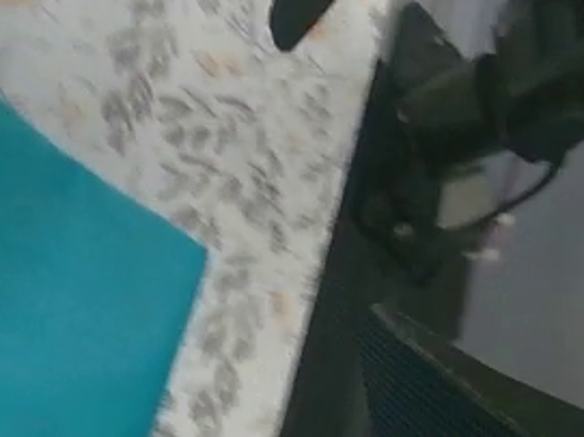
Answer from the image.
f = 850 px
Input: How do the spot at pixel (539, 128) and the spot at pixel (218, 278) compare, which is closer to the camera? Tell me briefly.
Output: The spot at pixel (218, 278), by the look of it.
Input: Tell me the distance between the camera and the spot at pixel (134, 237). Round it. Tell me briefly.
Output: 37 cm.
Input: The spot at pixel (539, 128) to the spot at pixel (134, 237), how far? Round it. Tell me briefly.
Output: About 25 cm apart.
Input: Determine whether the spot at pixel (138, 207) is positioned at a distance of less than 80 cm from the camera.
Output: yes
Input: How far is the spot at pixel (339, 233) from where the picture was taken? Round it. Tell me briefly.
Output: Roughly 49 cm.
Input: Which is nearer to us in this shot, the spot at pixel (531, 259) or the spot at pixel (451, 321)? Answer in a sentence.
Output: That would be the spot at pixel (451, 321).
